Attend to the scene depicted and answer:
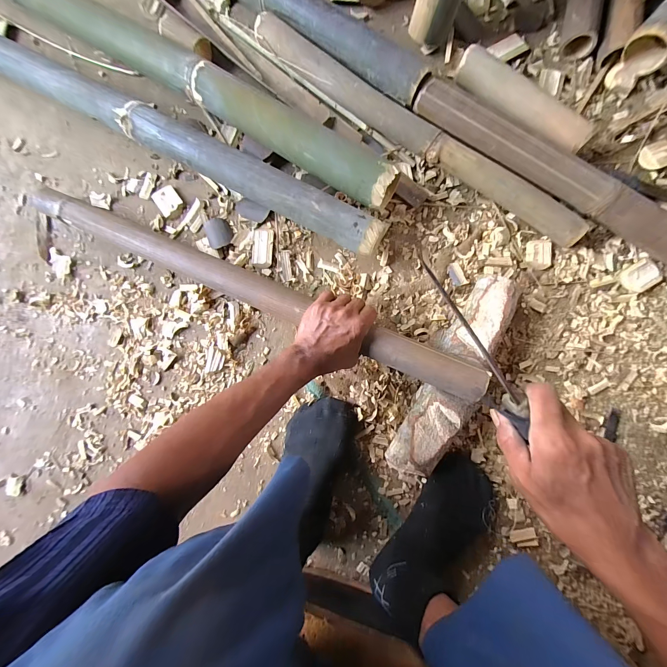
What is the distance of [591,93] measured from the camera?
1.663 ft

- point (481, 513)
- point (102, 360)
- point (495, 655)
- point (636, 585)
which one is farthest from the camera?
point (102, 360)

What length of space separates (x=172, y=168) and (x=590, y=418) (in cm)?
84.8

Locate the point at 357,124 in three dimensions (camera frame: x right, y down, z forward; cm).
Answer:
(4.3, -37.8, 53.6)

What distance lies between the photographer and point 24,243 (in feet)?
1.858

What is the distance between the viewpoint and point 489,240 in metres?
0.503

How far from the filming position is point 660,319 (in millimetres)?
473

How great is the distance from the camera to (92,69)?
592 millimetres

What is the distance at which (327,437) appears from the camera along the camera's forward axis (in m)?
0.475

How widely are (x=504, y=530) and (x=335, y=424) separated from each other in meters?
0.317

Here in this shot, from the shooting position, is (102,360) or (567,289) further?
(102,360)

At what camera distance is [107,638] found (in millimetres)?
111

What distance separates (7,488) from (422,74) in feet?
3.224

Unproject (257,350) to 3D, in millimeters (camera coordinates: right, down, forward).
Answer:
(-136, 30, 531)

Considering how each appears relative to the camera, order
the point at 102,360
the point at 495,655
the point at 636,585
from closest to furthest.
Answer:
the point at 636,585
the point at 495,655
the point at 102,360

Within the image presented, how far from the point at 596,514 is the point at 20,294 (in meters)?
0.887

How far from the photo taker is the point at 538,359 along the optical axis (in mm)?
487

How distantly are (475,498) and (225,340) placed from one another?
19.02 inches

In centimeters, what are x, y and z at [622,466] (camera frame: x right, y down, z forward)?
(24.4, 11.2, 25.1)

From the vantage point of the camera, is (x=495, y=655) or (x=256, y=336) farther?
(x=256, y=336)

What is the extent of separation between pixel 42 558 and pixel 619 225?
0.733 metres

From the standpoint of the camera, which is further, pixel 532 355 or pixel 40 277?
pixel 40 277

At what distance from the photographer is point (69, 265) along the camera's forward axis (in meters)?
0.558
